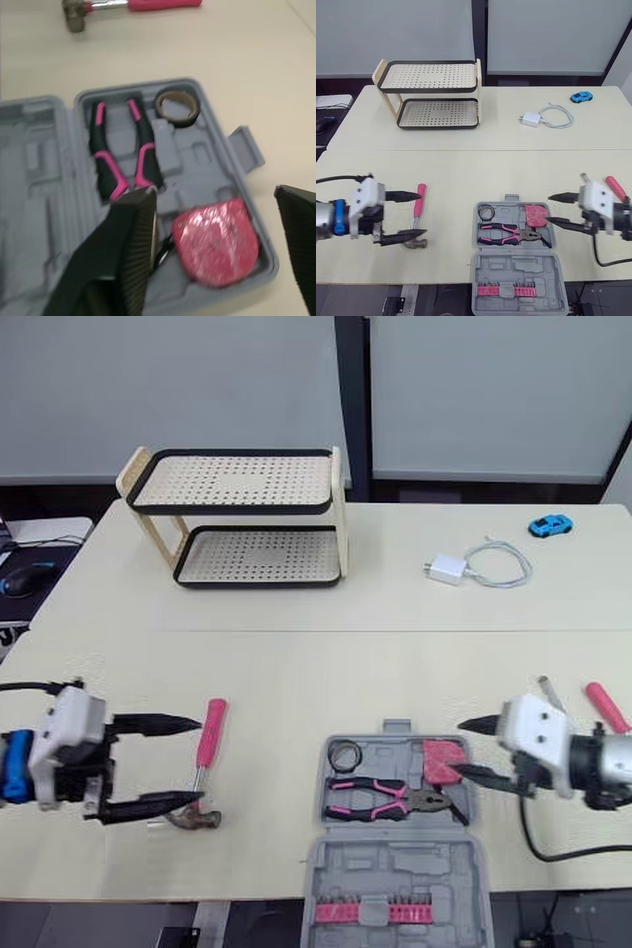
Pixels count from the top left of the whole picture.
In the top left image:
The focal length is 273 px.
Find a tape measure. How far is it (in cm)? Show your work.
Position in the image: (216, 240)
Edges: (203, 206), (231, 283)
Size in pixels = sqrt((231 - 203)^2 + (283 - 206)^2) = 82 px
Actual size: about 5.8 cm
Depth = focal length * actual size / size in pixels = 273 * 5.8 / 82 = 19.3 cm
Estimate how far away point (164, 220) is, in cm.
21.5
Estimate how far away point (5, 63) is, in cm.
30.4
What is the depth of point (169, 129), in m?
0.259
